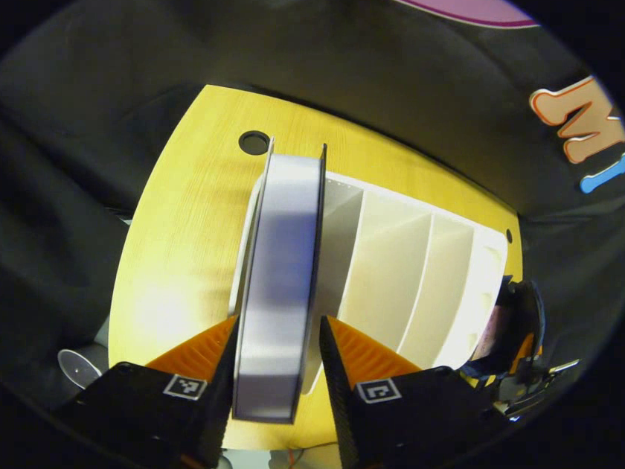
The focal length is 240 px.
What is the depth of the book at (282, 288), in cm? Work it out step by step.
Actual size ≈ 3.6 cm
Edge pixels: (245, 285), (312, 292)
Size in pixels = √((312 - 245)² + (292 - 285)²) = 67 px
Distance from the camera = focal length · actual size / size in pixels = 240 · 3.6 / 67 = 12.9 cm
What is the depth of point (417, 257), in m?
0.21
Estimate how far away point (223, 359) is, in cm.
9.3
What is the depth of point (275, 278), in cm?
12.4
